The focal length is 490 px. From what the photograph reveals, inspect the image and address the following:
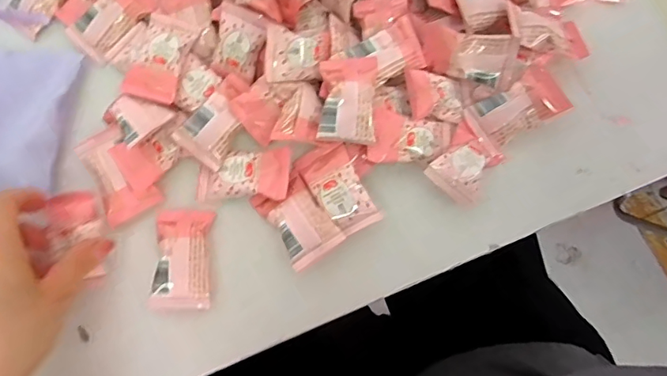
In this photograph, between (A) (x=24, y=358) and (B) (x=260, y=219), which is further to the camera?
(B) (x=260, y=219)

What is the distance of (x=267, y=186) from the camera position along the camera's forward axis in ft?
1.159

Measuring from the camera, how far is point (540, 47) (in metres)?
0.375

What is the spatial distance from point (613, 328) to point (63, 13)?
112.0 centimetres

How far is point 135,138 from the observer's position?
0.348 m

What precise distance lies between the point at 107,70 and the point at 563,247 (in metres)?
1.006

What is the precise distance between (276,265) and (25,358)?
161mm

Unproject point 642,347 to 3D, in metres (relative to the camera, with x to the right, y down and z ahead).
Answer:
(0.619, 0.317, 1.036)

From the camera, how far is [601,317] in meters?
1.064

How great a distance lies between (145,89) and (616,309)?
3.476 ft

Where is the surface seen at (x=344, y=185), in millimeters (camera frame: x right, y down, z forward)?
(7, -2, 352)

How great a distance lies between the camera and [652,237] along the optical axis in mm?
1079

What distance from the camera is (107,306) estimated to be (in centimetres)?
34.2

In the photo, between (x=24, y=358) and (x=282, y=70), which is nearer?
(x=24, y=358)

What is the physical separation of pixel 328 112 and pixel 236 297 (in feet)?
0.476

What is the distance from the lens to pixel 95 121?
14.93 inches

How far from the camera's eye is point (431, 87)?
365 mm

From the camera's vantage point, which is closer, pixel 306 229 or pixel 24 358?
pixel 24 358

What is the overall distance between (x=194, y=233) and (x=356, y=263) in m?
0.118

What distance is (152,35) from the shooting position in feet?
1.205

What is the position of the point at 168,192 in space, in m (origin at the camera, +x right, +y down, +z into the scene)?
(-0.124, 0.003, 0.362)
